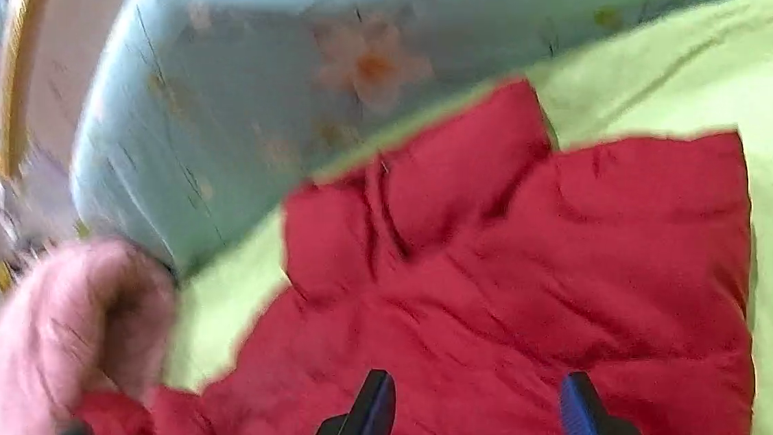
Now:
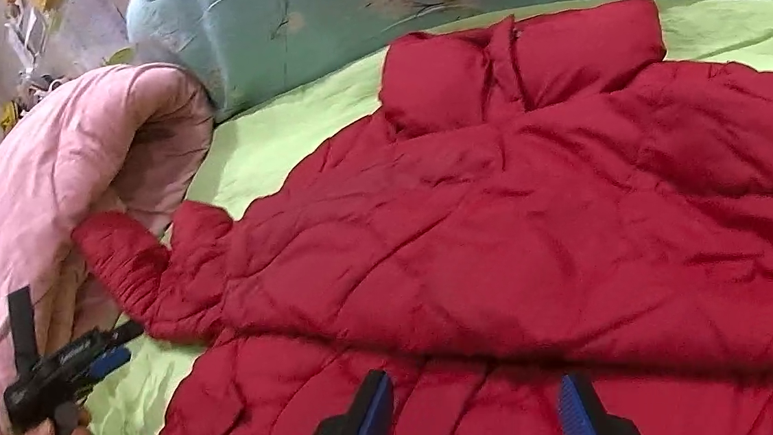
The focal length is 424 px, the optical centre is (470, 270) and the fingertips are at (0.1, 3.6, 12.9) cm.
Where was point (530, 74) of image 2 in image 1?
[402, 221]
